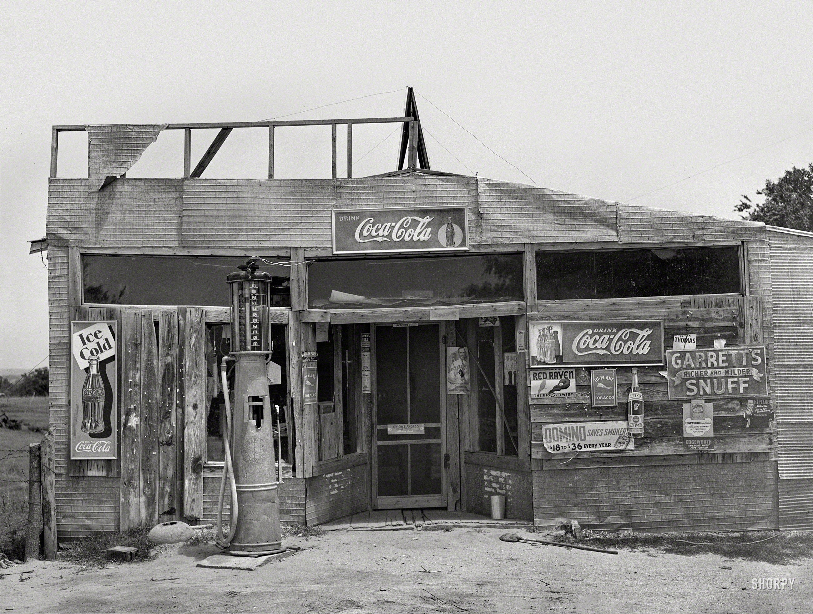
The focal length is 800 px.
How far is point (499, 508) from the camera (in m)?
9.656
